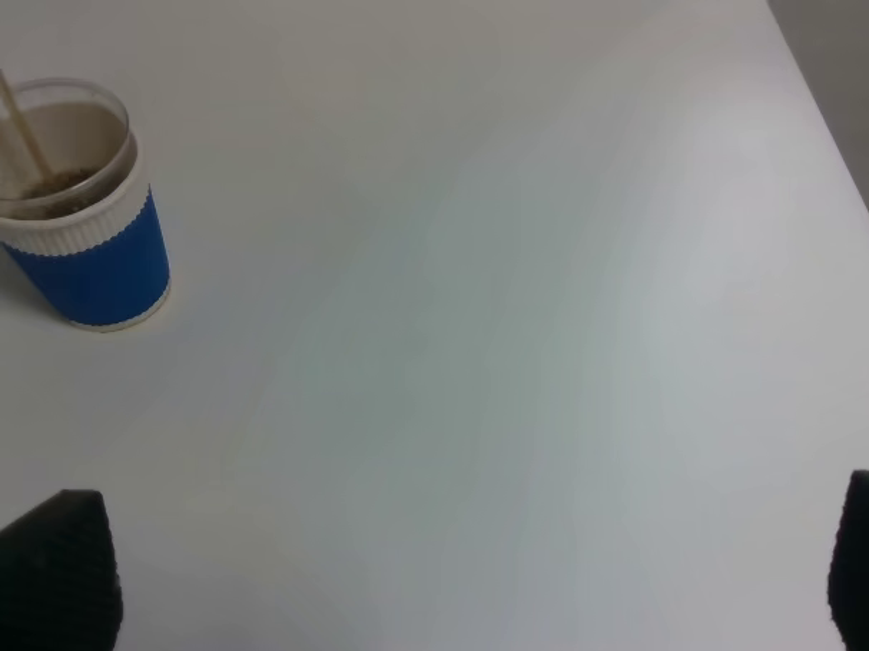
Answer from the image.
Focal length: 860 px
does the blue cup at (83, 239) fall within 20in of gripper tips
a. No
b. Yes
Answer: b.
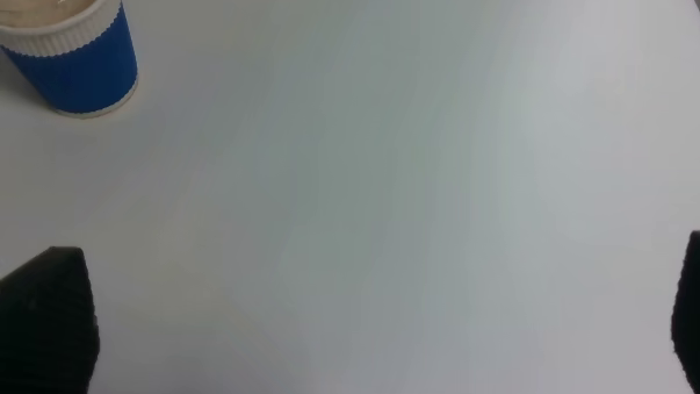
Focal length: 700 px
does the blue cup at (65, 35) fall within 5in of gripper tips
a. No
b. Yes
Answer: a.
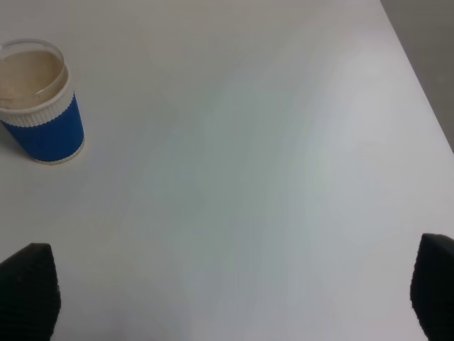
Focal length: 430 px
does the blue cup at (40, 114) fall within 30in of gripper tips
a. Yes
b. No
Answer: a.
